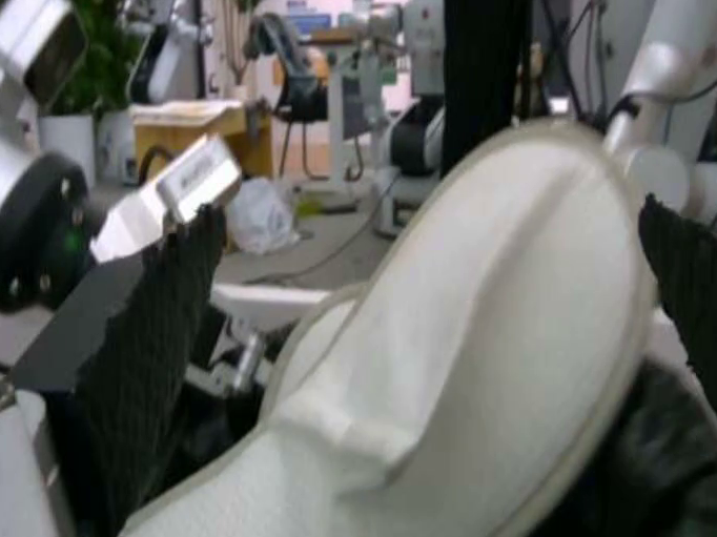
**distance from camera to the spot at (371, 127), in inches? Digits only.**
98.3

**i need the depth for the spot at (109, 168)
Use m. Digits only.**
3.405

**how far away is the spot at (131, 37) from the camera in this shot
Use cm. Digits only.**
340.7

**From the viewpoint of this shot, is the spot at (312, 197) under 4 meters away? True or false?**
true

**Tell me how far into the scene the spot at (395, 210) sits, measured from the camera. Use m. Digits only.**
2.260

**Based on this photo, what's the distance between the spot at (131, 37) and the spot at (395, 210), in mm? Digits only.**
2228

